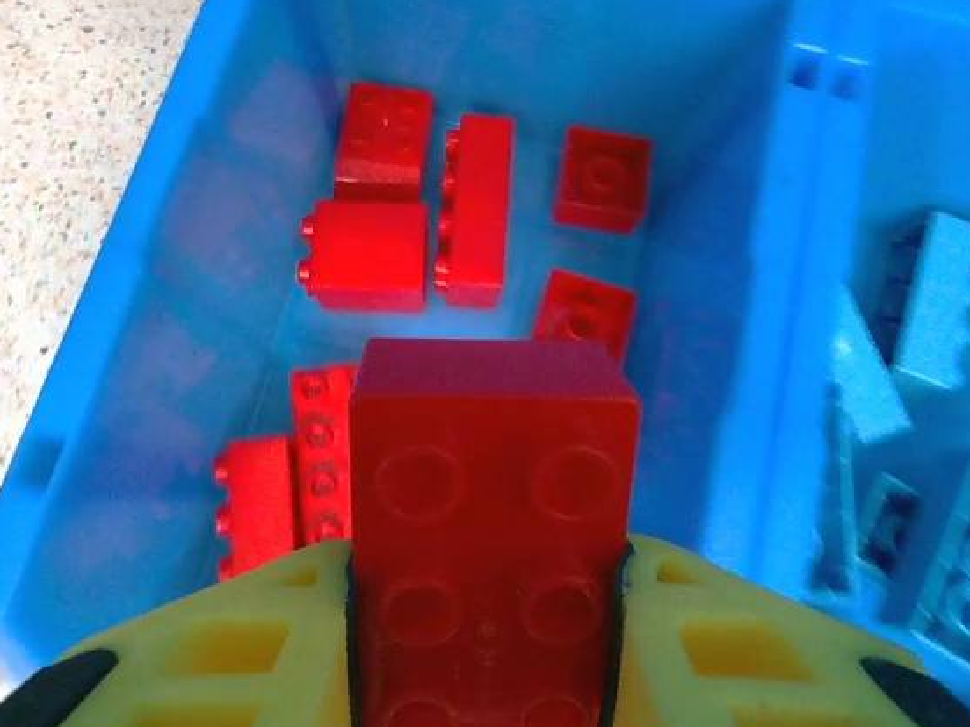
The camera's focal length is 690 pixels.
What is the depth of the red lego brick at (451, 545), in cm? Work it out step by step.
Real size ≈ 3.1 cm
Opposite edges: (354, 545), (624, 545)
Size in the image = 624 - 354 = 270 px
Distance = focal length × real size / size in the image = 690 × 3.1 / 270 = 7.9 cm
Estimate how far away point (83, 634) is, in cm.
16.6
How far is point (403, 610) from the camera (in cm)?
7.8
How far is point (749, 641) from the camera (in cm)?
6.9
